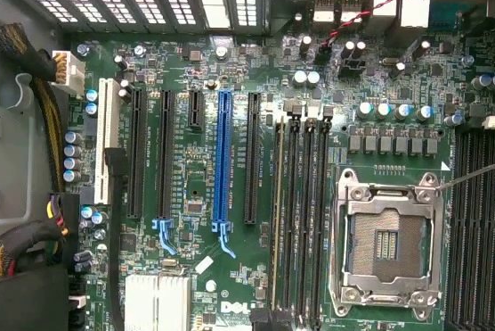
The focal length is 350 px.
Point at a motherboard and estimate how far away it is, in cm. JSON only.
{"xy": [290, 155], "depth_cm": 24.4}
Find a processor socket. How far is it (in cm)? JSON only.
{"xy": [385, 235], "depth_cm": 24.3}
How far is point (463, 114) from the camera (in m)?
0.241
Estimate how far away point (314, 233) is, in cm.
24.2
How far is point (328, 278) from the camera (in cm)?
24.6
